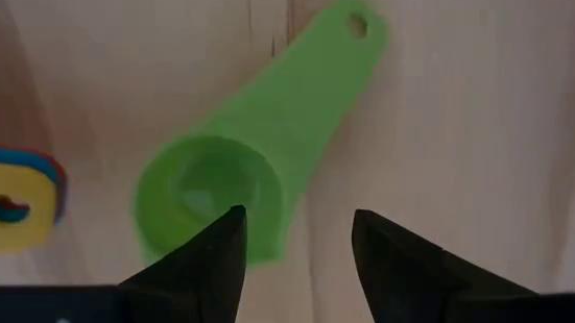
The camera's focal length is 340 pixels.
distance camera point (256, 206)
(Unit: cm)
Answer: 14.2cm
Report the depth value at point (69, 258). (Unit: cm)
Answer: 16.3cm
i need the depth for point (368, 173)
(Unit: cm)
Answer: 16.5cm
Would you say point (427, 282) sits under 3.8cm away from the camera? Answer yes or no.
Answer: no
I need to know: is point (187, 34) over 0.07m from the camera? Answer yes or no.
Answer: yes
